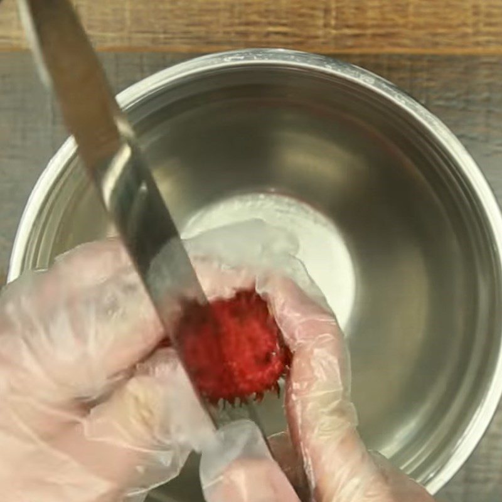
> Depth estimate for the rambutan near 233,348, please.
approximately 425 millimetres
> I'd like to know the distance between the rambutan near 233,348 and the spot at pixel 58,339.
approximately 60 millimetres
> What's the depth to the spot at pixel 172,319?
approximately 395 millimetres
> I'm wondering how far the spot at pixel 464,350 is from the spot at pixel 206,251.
approximately 101 millimetres
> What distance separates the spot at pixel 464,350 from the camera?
approximately 448 millimetres
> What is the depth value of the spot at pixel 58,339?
approximately 410 millimetres
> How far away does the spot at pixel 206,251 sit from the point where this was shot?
approximately 435 millimetres
